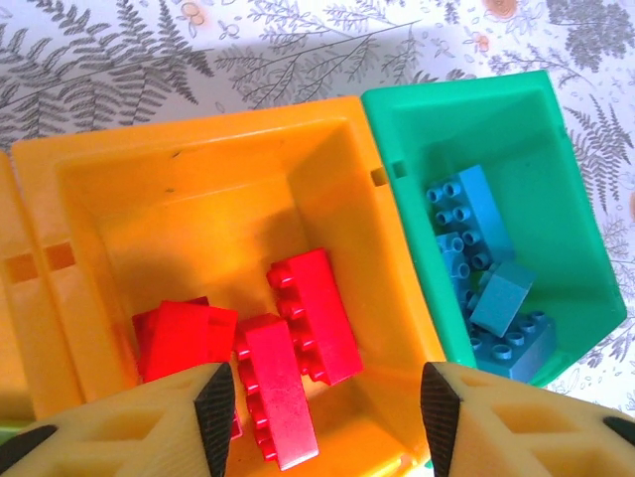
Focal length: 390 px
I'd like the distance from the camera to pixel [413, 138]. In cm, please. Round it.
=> It's roughly 22 cm from the lens.
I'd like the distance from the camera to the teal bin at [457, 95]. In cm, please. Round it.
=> It's roughly 18 cm from the lens.
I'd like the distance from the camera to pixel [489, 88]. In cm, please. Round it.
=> It's roughly 18 cm from the lens.
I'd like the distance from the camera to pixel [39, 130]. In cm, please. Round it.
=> It's roughly 18 cm from the lens.
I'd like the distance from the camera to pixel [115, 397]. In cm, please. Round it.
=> It's roughly 7 cm from the lens.
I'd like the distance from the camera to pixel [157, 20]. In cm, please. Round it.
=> It's roughly 21 cm from the lens.
